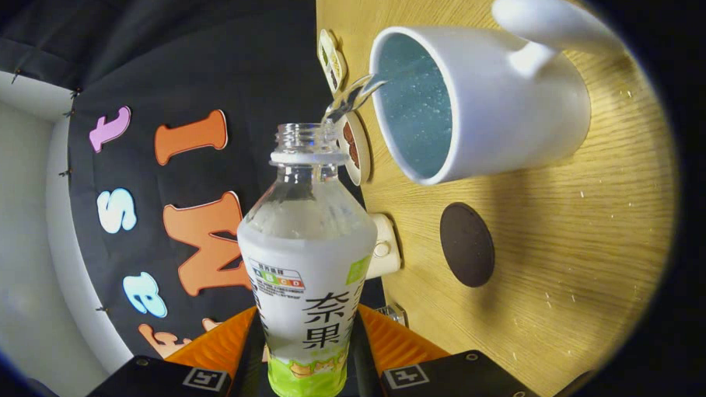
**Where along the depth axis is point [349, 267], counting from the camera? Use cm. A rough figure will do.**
Approx. 9 cm

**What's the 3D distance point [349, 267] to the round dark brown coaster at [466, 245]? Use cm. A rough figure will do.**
Approx. 19 cm

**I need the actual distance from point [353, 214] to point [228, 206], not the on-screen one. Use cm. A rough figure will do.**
Approx. 72 cm

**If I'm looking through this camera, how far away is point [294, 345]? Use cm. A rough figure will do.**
Approx. 10 cm

